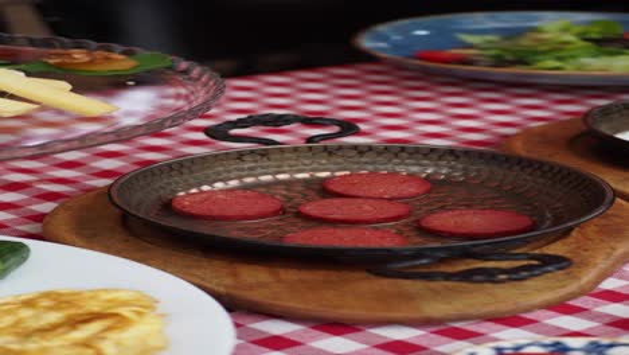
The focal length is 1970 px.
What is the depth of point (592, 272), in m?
0.725
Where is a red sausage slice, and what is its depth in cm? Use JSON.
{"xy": [347, 237], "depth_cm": 74.1}
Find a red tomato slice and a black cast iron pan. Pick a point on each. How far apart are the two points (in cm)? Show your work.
Red tomato slice: pixel (440, 57), depth ≈ 108.2 cm
Black cast iron pan: pixel (323, 163), depth ≈ 84.6 cm
Difference in the image plane ≈ 8.9 cm
Depth difference = 108.2 − 84.6 = 23.6 cm
Straight-line distance = √(difference in the image plane² + depth difference²) = √(8.9² + 23.6²) = 25.2 cm
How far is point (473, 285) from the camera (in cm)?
70.9
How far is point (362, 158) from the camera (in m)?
0.851
